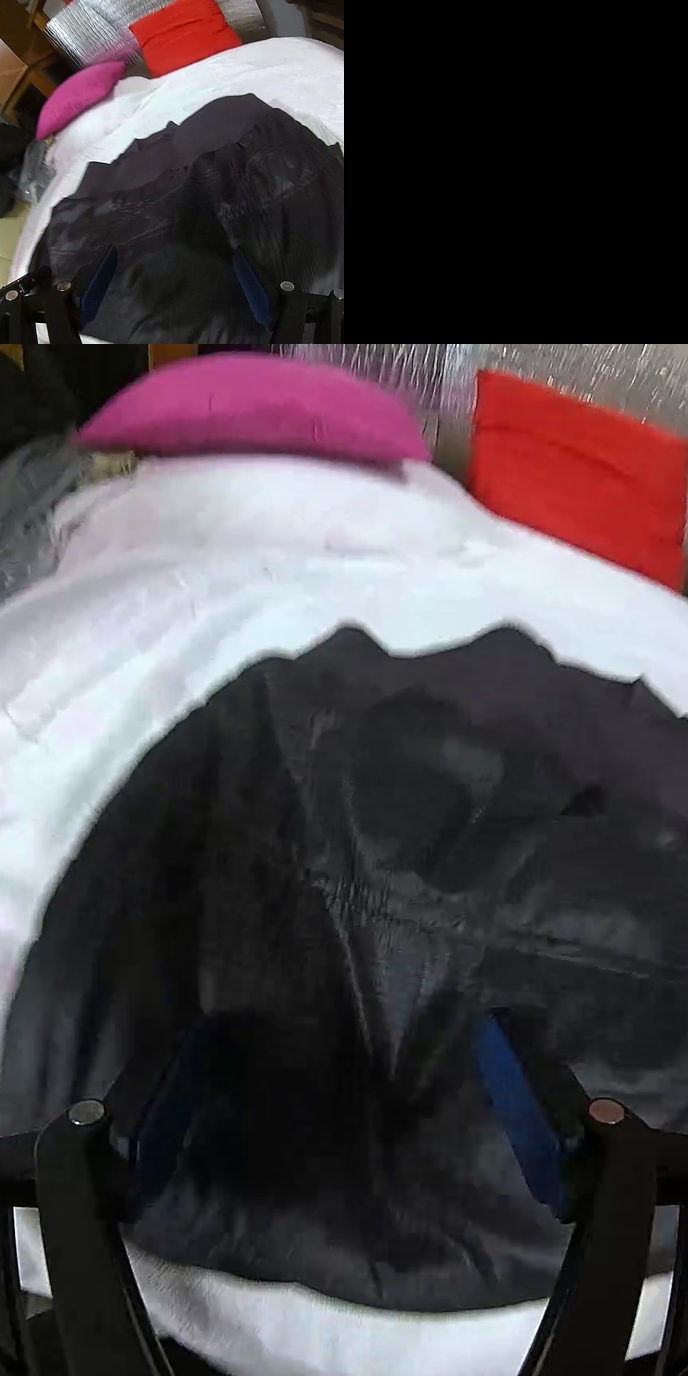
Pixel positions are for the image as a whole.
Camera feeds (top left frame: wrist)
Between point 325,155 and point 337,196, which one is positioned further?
point 325,155

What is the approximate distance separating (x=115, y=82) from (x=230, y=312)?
30.28 inches

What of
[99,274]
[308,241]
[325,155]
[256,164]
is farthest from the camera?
[256,164]

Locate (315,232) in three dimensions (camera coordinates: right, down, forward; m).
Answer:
(0.110, 0.043, 0.116)

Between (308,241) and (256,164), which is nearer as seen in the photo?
(308,241)

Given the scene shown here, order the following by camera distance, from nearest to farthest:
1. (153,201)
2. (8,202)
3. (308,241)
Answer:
(308,241)
(153,201)
(8,202)

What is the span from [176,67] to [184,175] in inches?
24.35

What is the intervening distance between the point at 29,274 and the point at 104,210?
142mm

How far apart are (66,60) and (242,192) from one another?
1.172 meters

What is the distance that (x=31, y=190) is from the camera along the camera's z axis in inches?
25.60

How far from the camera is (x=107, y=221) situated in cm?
23.6

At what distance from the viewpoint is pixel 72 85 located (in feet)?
2.087

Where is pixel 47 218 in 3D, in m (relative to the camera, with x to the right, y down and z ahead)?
(-0.377, 0.130, 0.493)

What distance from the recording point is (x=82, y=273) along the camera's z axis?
0.077m

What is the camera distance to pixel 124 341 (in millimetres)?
134

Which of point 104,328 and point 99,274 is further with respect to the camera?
point 104,328

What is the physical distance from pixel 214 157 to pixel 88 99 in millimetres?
543

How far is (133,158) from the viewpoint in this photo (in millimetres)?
318

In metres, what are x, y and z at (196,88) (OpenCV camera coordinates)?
(0.062, -0.211, 0.464)

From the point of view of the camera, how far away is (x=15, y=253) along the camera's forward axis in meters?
0.537

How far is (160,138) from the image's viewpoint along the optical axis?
32.9cm

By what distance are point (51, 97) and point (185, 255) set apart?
812 mm

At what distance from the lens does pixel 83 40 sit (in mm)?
795
